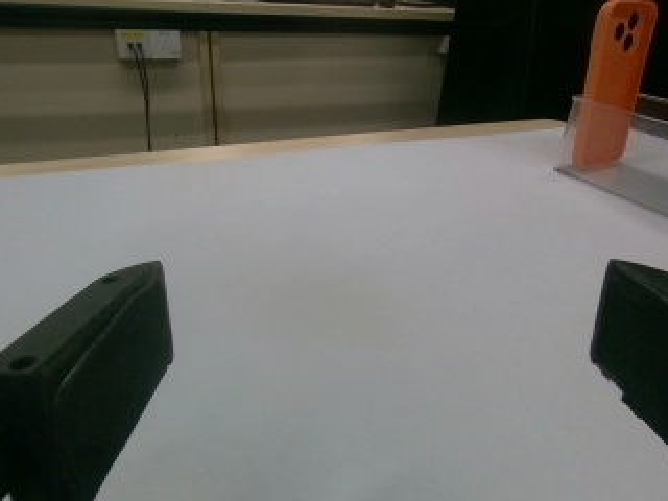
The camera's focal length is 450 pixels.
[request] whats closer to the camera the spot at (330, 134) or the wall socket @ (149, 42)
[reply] the wall socket @ (149, 42)
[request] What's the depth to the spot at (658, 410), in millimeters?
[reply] 79 millimeters
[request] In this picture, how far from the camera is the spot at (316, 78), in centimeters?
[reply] 161.8 centimeters
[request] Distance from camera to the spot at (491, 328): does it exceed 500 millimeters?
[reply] nope
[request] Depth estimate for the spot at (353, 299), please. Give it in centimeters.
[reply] 25.9 centimeters
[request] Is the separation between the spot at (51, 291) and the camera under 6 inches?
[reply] nope
